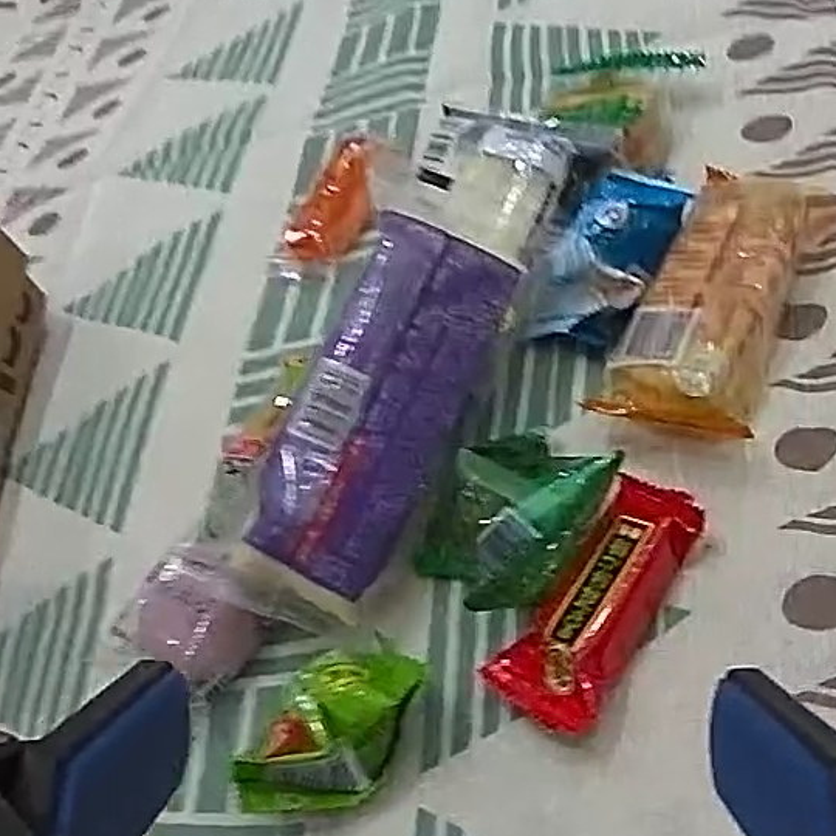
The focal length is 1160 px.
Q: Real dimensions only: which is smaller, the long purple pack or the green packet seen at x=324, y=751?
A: green packet
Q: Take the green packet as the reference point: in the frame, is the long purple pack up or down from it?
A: up
